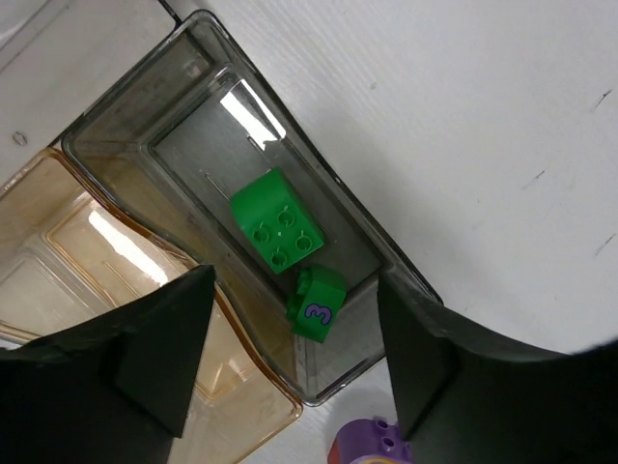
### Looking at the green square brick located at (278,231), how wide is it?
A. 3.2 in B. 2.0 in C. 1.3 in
C

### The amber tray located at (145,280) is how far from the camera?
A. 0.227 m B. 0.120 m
A

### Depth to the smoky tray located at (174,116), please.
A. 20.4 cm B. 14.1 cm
A

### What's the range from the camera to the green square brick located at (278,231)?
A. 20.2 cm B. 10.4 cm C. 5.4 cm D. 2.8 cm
A

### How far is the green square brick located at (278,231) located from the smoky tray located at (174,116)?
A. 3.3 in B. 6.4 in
A

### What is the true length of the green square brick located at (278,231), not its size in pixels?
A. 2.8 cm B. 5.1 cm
B

